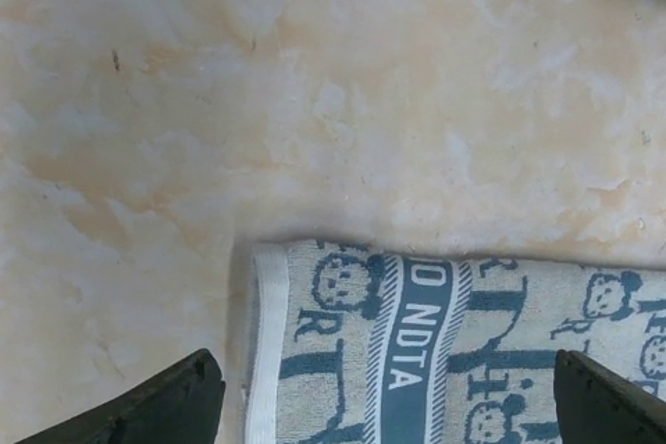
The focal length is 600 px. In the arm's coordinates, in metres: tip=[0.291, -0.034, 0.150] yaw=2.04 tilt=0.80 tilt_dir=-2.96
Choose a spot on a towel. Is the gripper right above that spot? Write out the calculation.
Towel: pixel (408, 344)
Where the gripper would land: (307, 303)
Offset right in the image ≈ 0.050 m
Offset up in the image ≈ -0.022 m
Image right, in the arm's axes = (cos(yaw), sin(yaw)) = (cos(2.04), sin(2.04)) = (-0.452, 0.892)
Image up, in the arm's axes = (-sin(yaw), cos(yaw)) = (-0.892, -0.452)
Move = offset right × image right + offset up × image up = 0.050 × (-0.452, 0.892) + (-0.022) × (-0.892, -0.452) = (-0.003, 0.055) m
Goal = tip + move = (0.291, -0.034) + (-0.003, 0.055) = (0.288, 0.021) m
Length of the move = √((-0.003)² + 0.055²) = 0.055 m
Lined up (within 0.02 m)? 0.055 ≥ 0.02, so no
